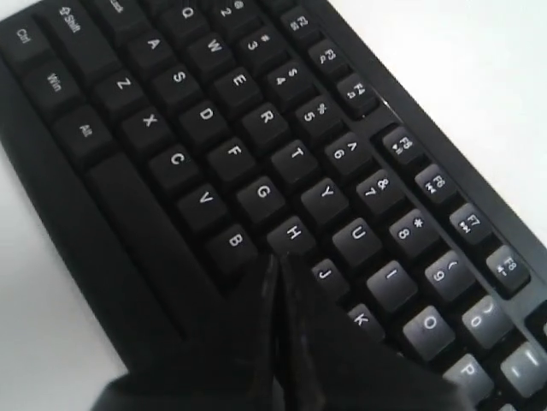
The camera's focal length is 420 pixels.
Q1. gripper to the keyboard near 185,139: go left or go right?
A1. left

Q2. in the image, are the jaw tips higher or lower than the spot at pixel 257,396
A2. higher

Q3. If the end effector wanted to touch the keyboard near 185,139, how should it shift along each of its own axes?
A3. left 3.4 centimeters, up 3.5 centimeters, forward 5.7 centimeters

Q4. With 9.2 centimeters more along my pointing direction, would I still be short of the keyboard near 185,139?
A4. no

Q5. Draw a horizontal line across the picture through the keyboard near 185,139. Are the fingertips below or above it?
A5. below

